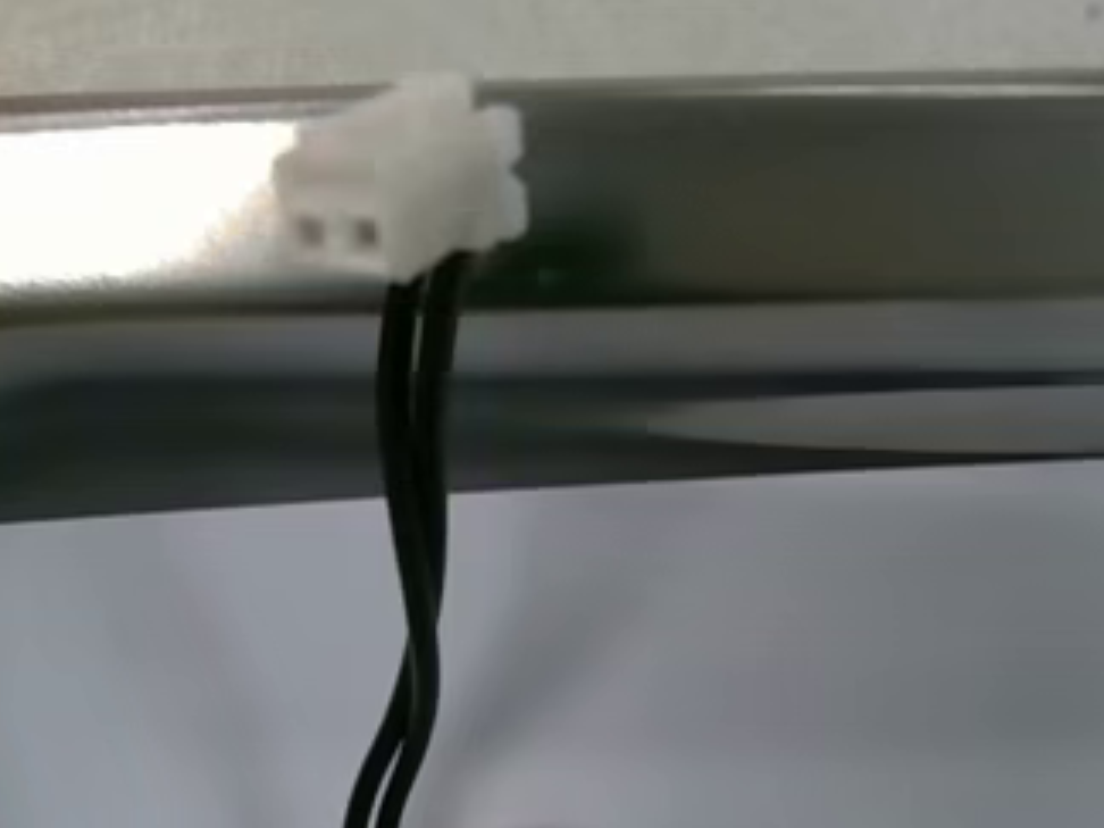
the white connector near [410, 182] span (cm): 1.4
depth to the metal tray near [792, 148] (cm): 7.0
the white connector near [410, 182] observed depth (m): 0.070
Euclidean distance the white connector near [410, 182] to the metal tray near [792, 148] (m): 0.020
